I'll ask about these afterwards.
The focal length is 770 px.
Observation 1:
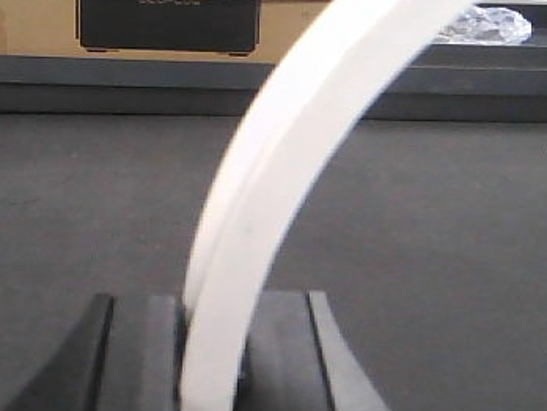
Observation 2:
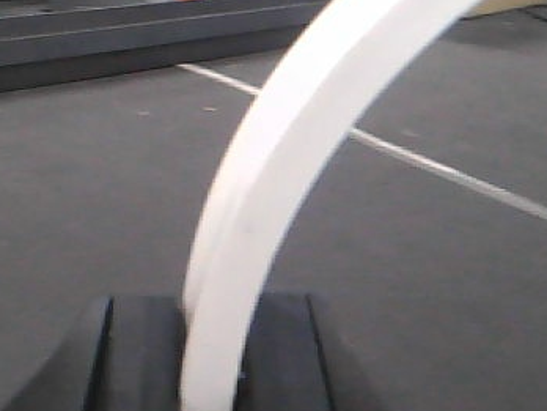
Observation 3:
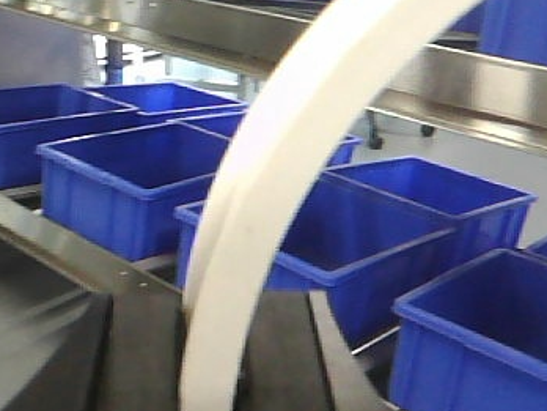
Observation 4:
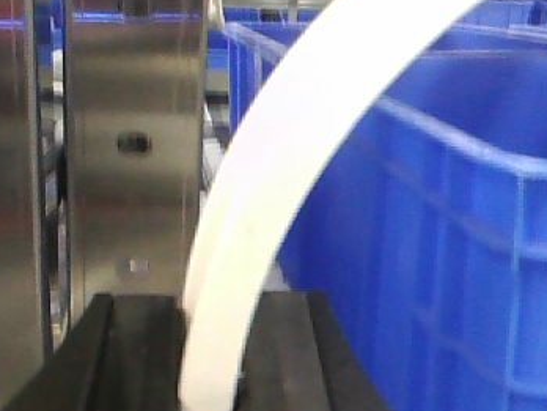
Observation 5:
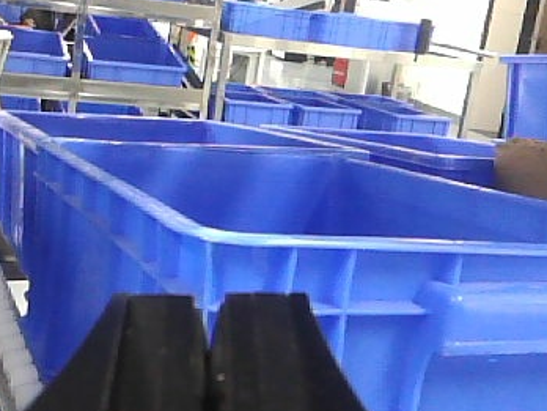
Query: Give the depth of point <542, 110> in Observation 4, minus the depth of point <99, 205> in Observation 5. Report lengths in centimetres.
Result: 26.3 centimeters
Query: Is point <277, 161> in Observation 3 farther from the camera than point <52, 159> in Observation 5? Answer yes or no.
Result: No
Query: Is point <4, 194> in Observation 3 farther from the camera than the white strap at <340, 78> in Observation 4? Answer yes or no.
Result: Yes
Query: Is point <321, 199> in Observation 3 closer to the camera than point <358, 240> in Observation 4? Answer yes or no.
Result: No
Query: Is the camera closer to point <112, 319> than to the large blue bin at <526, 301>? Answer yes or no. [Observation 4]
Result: Yes
